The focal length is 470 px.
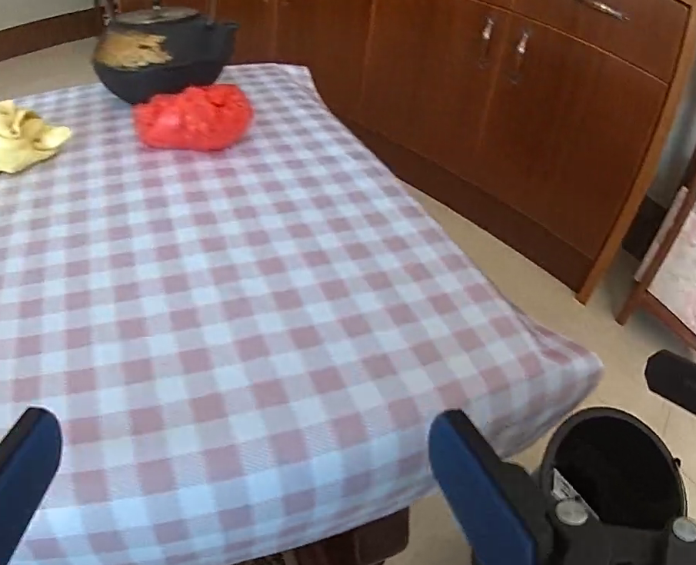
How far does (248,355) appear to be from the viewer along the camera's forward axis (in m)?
0.226

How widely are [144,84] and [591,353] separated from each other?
17.40 inches

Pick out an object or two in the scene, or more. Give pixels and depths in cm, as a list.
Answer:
- long wooden sideboard [484, 59]: 97.9 cm
- black iron kettle [165, 55]: 38.1 cm
- checked table [131, 297]: 24.0 cm
- crumpled red bag [194, 118]: 33.6 cm
- crumpled yellow wad [5, 141]: 28.7 cm

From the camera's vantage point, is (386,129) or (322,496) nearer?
(322,496)

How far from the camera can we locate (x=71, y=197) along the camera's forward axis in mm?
300

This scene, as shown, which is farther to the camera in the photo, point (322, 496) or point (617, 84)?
point (617, 84)

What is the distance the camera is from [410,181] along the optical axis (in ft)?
4.266

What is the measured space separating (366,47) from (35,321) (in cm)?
118.7

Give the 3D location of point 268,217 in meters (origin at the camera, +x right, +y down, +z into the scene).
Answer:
(-0.053, -0.044, 0.314)

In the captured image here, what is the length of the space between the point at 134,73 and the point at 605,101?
35.54 inches

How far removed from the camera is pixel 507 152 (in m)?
1.057

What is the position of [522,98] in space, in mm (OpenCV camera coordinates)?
(417, -409, 966)

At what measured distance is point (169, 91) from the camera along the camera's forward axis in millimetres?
409

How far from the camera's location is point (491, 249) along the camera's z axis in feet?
3.782

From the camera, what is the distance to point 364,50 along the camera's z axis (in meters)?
1.178

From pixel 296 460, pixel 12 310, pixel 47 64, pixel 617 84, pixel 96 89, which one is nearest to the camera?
pixel 296 460

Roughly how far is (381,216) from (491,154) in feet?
2.836

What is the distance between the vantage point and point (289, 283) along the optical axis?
0.883ft
